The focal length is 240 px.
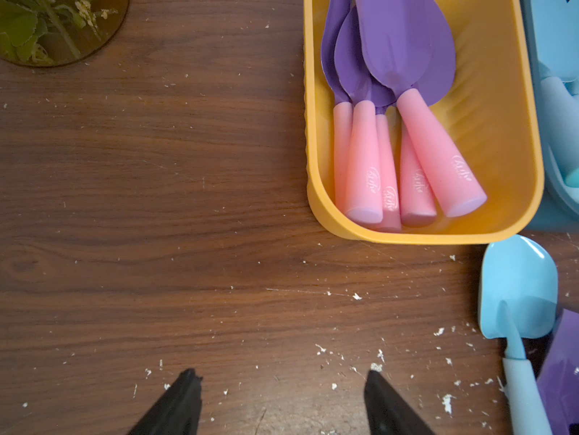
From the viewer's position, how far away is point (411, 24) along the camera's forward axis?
0.736 ft

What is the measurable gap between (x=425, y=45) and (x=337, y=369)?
273 mm

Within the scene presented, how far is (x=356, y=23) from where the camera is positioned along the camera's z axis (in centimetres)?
21.5

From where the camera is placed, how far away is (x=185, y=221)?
0.205m

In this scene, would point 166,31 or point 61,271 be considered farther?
point 166,31

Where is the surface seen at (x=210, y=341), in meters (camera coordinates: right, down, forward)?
(-0.065, 0.095, 0.191)

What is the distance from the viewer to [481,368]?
21.8cm

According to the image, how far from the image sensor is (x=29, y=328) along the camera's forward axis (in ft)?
0.574

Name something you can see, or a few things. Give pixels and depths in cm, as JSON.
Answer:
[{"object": "small white script logo", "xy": [372, 180], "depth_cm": 17.4}, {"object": "purple shovels", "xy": [404, 45], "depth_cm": 22.1}]

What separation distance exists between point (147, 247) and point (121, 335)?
67 millimetres

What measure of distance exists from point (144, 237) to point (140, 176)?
51 mm

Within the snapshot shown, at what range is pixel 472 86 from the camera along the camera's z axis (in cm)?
23.5

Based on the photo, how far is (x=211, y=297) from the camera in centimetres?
19.7

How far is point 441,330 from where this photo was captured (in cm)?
21.9

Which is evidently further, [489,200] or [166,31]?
[166,31]

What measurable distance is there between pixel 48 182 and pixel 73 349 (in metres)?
0.130

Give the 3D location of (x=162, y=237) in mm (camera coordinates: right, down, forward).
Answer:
(-108, 16, 200)

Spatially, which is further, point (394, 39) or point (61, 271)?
point (394, 39)
